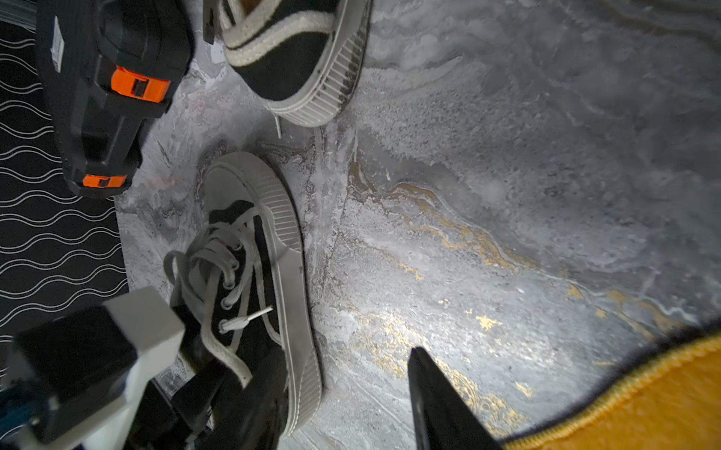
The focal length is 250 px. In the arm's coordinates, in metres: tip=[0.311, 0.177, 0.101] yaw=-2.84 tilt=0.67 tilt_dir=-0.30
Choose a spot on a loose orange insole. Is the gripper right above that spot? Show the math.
Loose orange insole: at (643, 401)
Where the gripper would land: (426, 287)
Offset right in the picture ≈ 0.101 m
Offset up in the picture ≈ -0.027 m
Picture right, in the arm's axes = (cos(yaw), sin(yaw)) = (cos(-2.84), sin(-2.84)) = (-0.955, -0.297)
Picture up, in the arm's axes = (-sin(yaw), cos(yaw)) = (0.297, -0.955)
Move = offset right * picture right + offset up * picture up = 0.101 * (-0.955, -0.297) + (-0.027) * (0.297, -0.955) = (-0.104, -0.004) m
New position = tip + move = (0.311, 0.177) + (-0.104, -0.004) = (0.207, 0.173) m
Length of the move = sqrt((-0.104)^2 + (-0.004)^2) = 0.104 m
Lined up (within 0.02 m)? 0.104 >= 0.02, so no
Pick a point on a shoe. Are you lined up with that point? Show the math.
Shoe: at (281, 252)
Where the gripper would land: (426, 287)
Offset right in the picture ≈ -0.115 m
Offset up in the picture ≈ 0.013 m
Picture right, in the arm's axes = (cos(yaw), sin(yaw)) = (cos(-2.84), sin(-2.84)) = (-0.955, -0.297)
Picture up, in the arm's axes = (-sin(yaw), cos(yaw)) = (0.297, -0.955)
Move = offset right * picture right + offset up * picture up = -0.115 * (-0.955, -0.297) + 0.013 * (0.297, -0.955) = (0.114, 0.022) m
New position = tip + move = (0.311, 0.177) + (0.114, 0.022) = (0.425, 0.199) m
Length of the move = sqrt(0.114^2 + 0.022^2) = 0.116 m
Lined up (within 0.02 m)? 0.116 >= 0.02, so no
